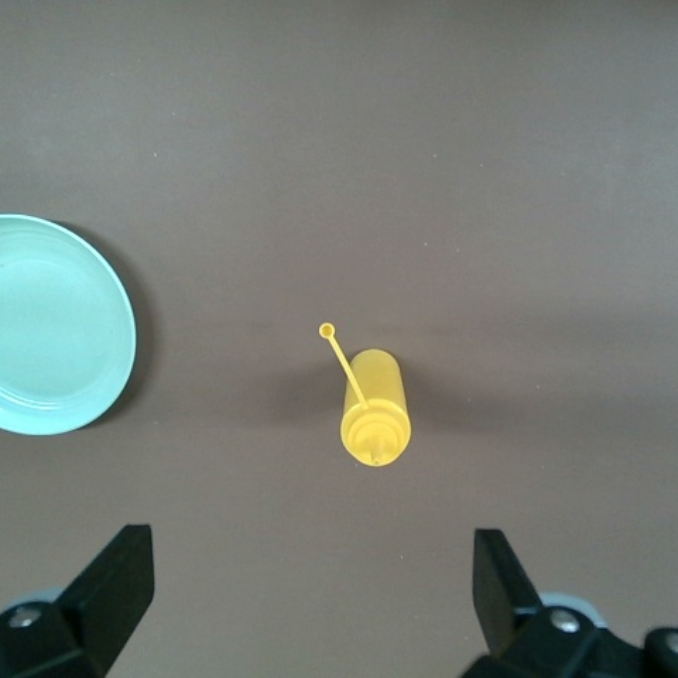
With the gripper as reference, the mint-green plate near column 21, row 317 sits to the left.
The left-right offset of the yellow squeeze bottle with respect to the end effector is 27 millimeters to the right.
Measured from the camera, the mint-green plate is 495 millimeters away.
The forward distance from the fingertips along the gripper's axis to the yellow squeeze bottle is 190 millimeters.
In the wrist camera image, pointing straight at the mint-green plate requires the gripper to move up.
